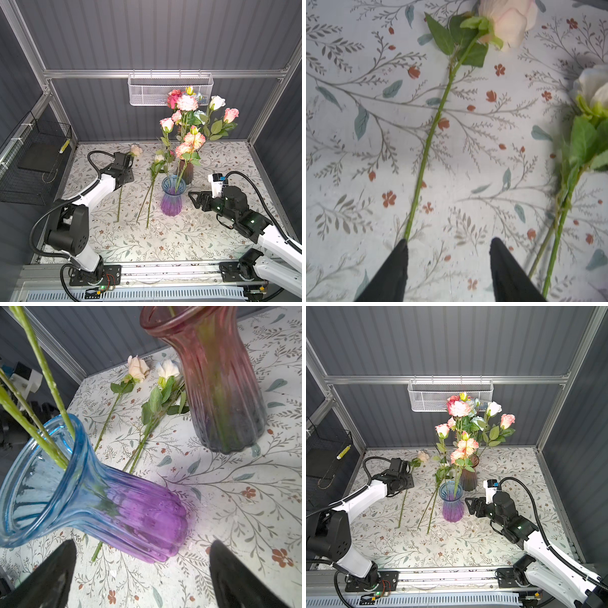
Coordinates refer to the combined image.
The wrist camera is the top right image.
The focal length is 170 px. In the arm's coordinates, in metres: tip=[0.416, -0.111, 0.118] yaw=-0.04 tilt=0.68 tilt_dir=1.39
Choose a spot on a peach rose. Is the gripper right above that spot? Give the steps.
Peach rose: at (508, 21)
Going straight down, the gripper lands at: (437, 217)
Error right in the image ≈ 0.080 m
Error up in the image ≈ 0.217 m
Image right, in the arm's axes = (cos(yaw), sin(yaw)) = (cos(-0.04), sin(-0.04)) = (0.999, -0.040)
Image up, in the arm's axes = (-sin(yaw), cos(yaw)) = (0.040, 0.999)
Move = error right · image right + error up · image up = 0.080 · (0.999, -0.040) + 0.217 · (0.040, 0.999) = (0.089, 0.214) m
Target = tip + move = (0.416, -0.111) + (0.089, 0.214) = (0.505, 0.103) m
Distance to move = √(0.089² + 0.214²) = 0.232 m
Lined up (within 0.02 m)? 0.232 ≥ 0.02, so no
